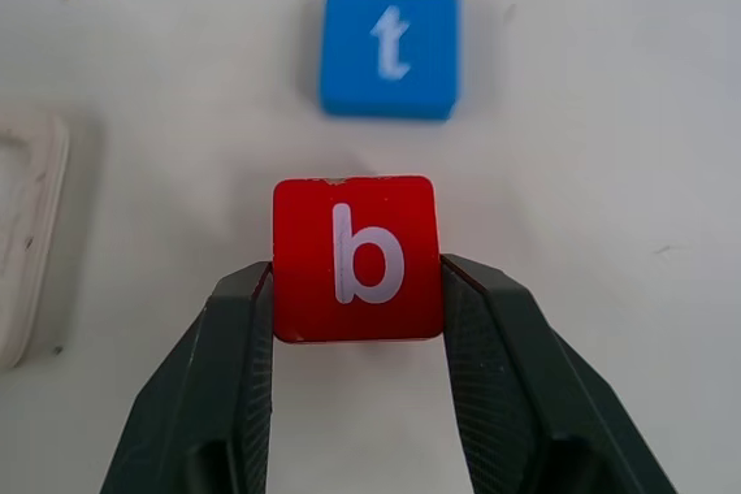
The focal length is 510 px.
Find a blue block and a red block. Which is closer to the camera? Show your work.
Blue block: pixel (390, 38), depth ≈ 12.6 cm
Red block: pixel (355, 239), depth ≈ 9.9 cm
Depths: 9.9 < 12.6
Closer to the camera: red block
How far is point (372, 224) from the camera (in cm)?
10.0
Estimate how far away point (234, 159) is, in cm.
13.3
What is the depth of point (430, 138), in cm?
13.4
